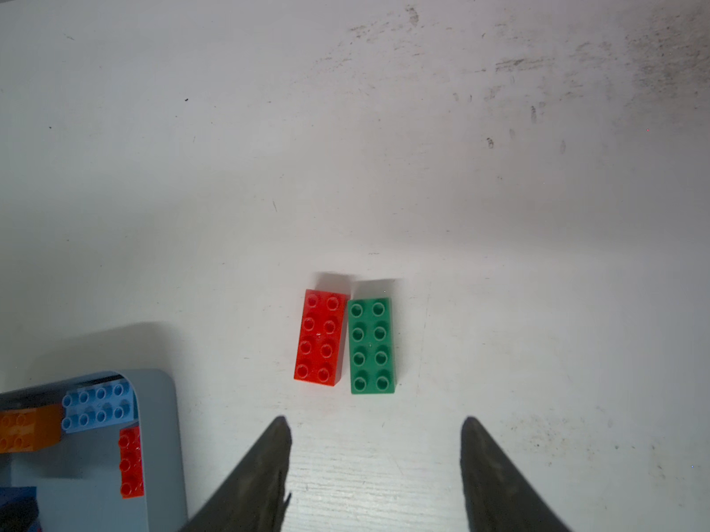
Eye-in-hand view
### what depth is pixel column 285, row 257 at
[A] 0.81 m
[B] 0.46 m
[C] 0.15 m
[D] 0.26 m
[D]

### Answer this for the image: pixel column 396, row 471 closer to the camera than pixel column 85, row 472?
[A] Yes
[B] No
[A]

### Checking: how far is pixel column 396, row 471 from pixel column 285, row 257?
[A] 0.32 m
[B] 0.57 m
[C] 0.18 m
[C]

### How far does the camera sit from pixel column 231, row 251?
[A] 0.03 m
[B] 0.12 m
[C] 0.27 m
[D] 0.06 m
[C]

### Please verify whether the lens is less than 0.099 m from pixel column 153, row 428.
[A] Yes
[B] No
[B]

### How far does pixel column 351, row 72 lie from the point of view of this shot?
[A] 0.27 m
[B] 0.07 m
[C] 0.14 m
[A]

